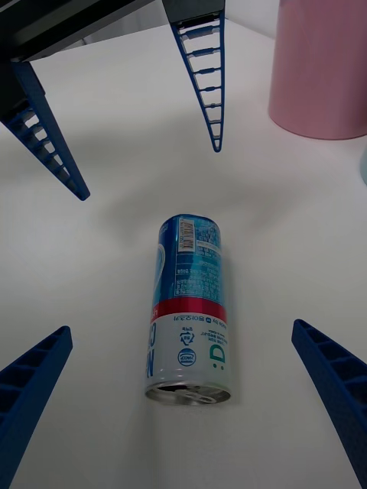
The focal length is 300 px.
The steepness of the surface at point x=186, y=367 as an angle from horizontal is 6°.
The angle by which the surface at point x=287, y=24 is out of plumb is 2°.
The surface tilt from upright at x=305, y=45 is 2°.
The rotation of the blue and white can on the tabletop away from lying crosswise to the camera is 88°.
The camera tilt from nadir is 40°.
